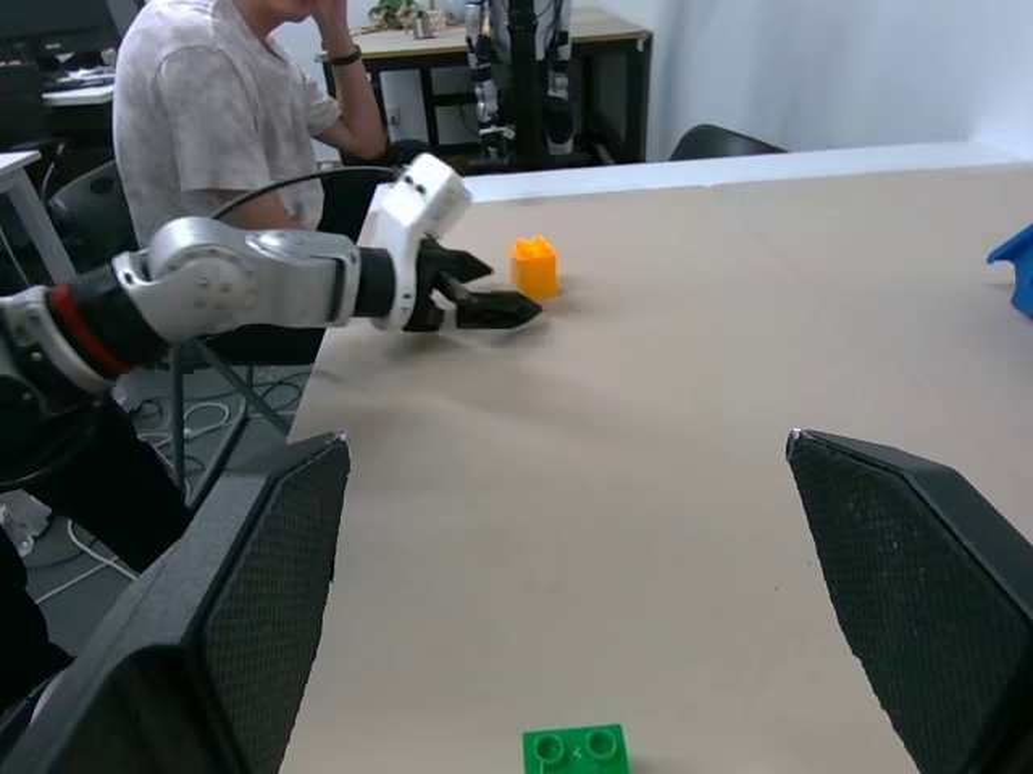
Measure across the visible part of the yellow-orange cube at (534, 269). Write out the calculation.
Real span ≈ 3.7 cm
Opposite edges: (512, 270), (557, 268)
Span in pixels = √((557 - 512)² + (270 - 268)²) = 45 px
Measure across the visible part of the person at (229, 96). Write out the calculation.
Real span ≈ 36.6 cm
Opposite edges: (113, 131), (361, 58)
Span in pixels = √((361 - 113)² + (131 - 58)²) = 259 px
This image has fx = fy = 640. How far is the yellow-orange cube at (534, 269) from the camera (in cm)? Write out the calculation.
Depth = focal length × real span / span in pixels = 640 × 3.7 / 45 = 52.6 cm
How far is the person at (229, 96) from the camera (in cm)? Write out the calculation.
Depth = focal length × real span / span in pixels = 640 × 36.6 / 259 = 90.4 cm
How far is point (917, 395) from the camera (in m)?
0.38
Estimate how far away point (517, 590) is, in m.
0.27
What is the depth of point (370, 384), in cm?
41.8
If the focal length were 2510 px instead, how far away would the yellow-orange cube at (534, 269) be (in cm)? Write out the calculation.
Depth = focal length × real span / span in pixels = 2510 × 3.7 / 45 = 206.4 cm
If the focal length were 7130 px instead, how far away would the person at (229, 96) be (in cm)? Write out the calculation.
Depth = focal length × real span / span in pixels = 7130 × 36.6 / 259 = 1007.6 cm
